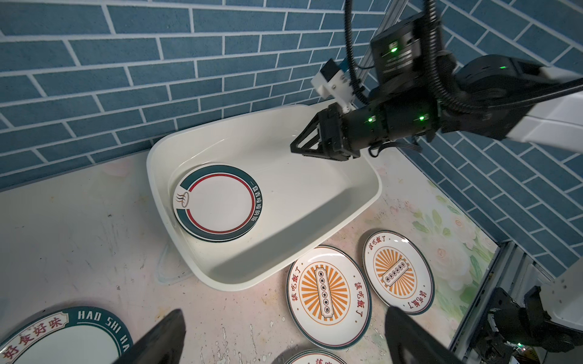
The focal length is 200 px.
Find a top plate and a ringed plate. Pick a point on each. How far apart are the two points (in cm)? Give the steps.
Top plate: at (217, 193), depth: about 44.5 cm
Ringed plate: at (326, 288), depth: about 42.3 cm
Offset across the image: about 29.7 cm
Depth offset = 44.5 - 42.3 = 2.2 cm
Straight-line distance = sqrt(offset across the image^2 + depth offset^2) = sqrt(29.7^2 + 2.2^2) = 29.8 cm
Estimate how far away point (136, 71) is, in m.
0.38
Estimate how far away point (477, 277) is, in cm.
54.2
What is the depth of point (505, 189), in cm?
61.4
